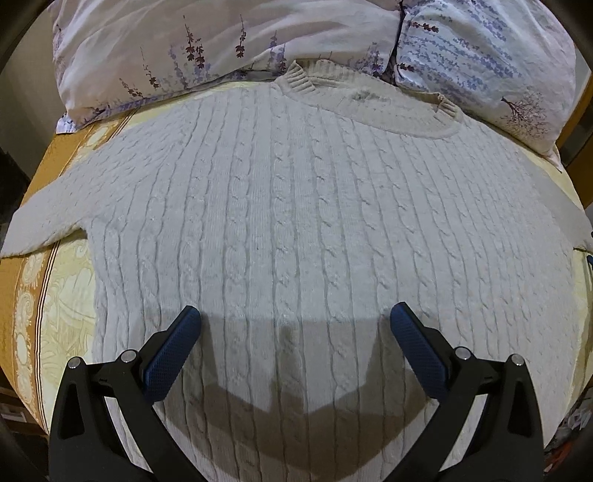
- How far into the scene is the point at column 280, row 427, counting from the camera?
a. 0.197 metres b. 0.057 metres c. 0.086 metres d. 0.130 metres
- c
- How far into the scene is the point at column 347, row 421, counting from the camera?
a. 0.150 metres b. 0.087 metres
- b
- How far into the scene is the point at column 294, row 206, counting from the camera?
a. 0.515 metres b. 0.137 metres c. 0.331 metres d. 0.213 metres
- b
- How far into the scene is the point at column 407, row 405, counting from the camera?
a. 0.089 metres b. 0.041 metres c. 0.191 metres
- a
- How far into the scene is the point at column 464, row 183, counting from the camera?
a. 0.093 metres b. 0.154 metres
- b
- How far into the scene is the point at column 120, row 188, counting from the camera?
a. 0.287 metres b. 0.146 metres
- b
